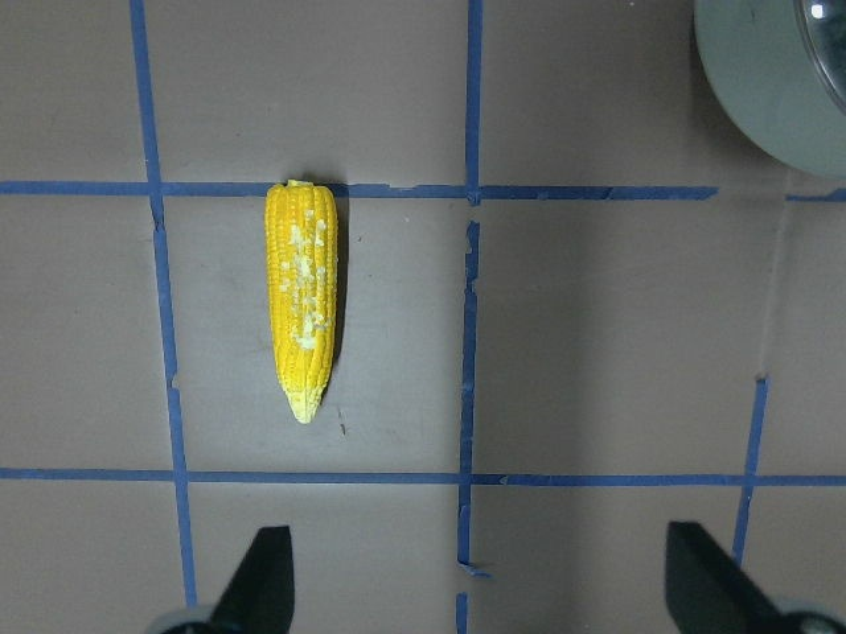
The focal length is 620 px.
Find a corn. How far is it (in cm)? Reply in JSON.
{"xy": [300, 217], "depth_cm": 42.2}
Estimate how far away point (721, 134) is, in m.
0.456
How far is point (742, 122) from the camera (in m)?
0.419
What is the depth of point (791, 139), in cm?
39.6
